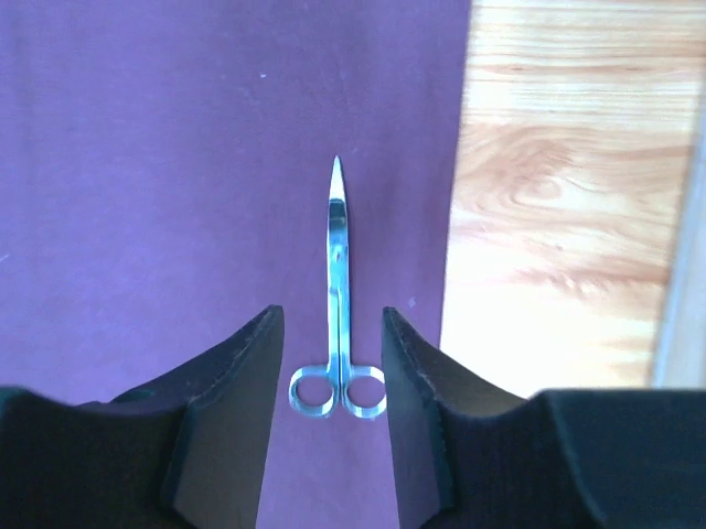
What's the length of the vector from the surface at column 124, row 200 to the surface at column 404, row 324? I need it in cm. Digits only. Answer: 16.2
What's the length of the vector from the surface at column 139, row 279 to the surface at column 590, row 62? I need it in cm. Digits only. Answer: 24.2
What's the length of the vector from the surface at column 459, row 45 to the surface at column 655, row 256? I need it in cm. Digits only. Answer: 14.2
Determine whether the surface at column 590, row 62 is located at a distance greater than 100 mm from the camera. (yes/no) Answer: Yes
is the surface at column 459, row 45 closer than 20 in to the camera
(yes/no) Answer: Yes
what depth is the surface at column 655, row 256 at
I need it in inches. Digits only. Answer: 8.3
